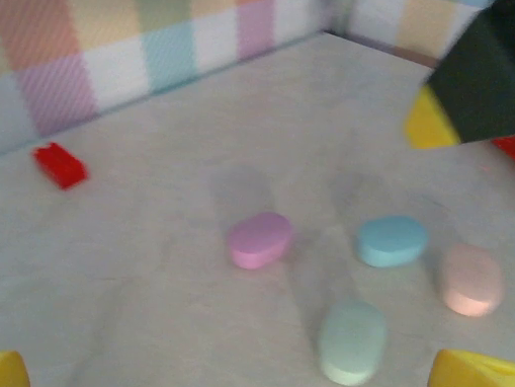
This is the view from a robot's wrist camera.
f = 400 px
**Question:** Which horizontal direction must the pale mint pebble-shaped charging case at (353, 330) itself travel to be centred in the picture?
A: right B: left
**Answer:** B

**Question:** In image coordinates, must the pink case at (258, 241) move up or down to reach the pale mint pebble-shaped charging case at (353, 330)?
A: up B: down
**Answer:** B

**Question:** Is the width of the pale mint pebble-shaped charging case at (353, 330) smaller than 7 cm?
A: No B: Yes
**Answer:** B

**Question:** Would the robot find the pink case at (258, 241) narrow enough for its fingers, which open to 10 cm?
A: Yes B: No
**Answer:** A

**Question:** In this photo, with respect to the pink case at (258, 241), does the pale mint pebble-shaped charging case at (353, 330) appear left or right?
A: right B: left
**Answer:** A

